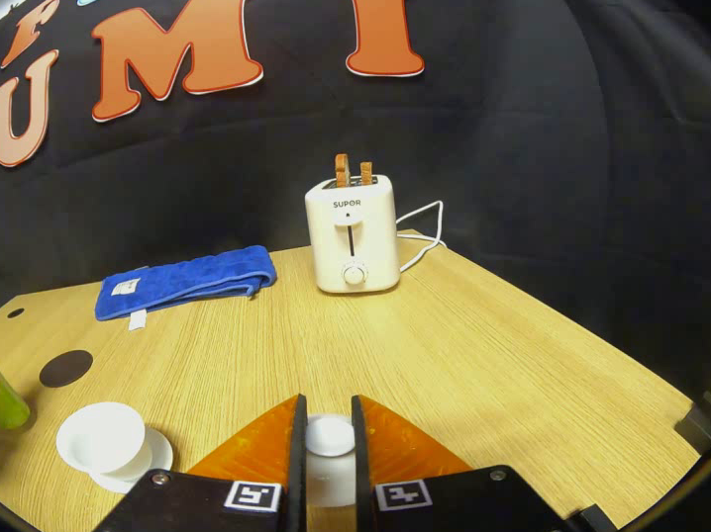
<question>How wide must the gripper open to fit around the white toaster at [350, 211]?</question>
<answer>Somewhere near 4.8 inches.</answer>
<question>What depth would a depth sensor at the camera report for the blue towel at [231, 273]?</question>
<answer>Depth: 21.2 inches.</answer>
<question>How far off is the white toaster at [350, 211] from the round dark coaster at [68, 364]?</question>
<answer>Close to 18.7 inches.</answer>
